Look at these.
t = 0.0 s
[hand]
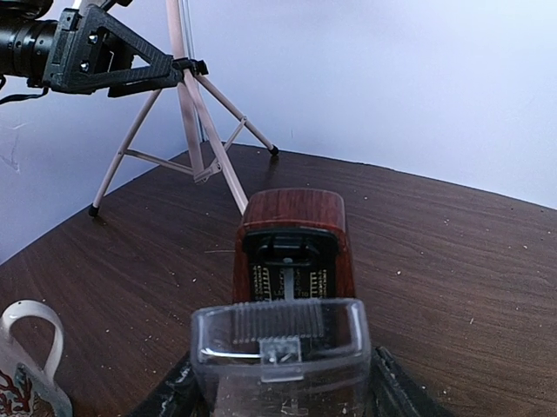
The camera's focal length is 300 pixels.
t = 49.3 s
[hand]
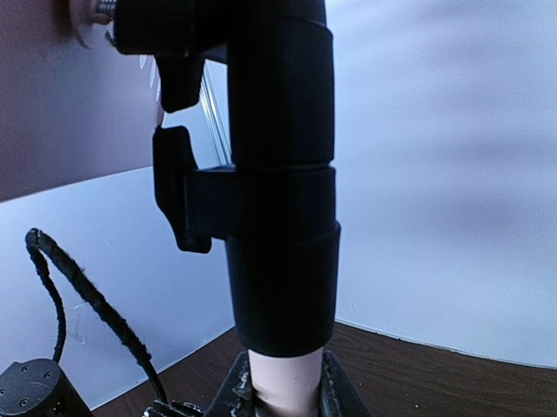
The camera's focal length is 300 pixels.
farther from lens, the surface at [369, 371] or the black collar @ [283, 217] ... The surface at [369, 371]
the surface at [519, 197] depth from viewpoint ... 304 mm
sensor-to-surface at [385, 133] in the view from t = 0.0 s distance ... 560 mm
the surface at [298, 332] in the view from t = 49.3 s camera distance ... 62 mm
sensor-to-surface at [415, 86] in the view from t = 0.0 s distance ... 483 mm
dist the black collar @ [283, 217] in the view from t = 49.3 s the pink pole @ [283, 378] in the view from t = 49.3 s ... 42 mm
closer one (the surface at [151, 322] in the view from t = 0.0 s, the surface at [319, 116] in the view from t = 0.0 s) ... The surface at [151, 322] in the view from t = 0.0 s
